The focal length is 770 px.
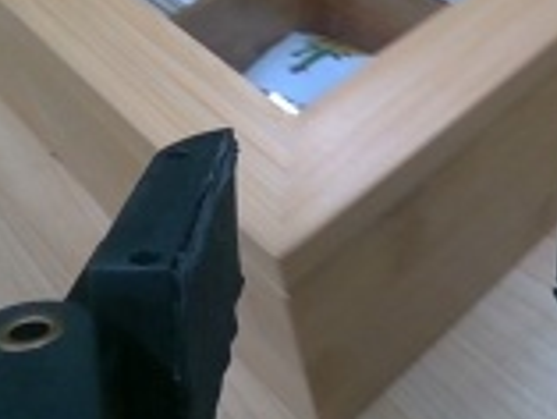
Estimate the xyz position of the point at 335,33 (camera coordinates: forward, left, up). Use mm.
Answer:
(224, -17, 52)

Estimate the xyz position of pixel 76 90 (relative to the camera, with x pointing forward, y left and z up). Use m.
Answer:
(0.179, 0.046, 0.028)

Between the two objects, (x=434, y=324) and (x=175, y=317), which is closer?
(x=175, y=317)

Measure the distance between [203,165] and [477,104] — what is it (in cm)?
7.4

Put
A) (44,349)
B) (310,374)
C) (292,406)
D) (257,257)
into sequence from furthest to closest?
(292,406)
(310,374)
(257,257)
(44,349)

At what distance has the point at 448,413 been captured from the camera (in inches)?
7.86

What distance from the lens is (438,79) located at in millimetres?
149

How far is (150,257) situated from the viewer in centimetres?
7.3

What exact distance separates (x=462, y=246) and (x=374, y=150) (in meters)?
0.05

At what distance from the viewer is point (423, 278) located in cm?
17.9

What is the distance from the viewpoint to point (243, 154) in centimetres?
14.5

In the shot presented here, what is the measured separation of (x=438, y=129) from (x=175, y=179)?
0.229ft

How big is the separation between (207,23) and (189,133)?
0.06m

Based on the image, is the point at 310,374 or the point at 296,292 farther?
the point at 310,374

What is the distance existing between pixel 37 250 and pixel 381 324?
0.402 feet

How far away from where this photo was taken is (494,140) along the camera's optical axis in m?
0.16

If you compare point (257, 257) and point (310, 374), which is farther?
point (310, 374)

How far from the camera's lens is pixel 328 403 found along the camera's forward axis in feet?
0.60

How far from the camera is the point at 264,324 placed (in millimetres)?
166

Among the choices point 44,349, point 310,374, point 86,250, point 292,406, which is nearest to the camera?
point 44,349

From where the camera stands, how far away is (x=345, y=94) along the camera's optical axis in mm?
150

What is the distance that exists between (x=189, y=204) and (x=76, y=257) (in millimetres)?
173

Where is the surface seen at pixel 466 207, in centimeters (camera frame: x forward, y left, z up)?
(17.2, -4.3, 0.0)
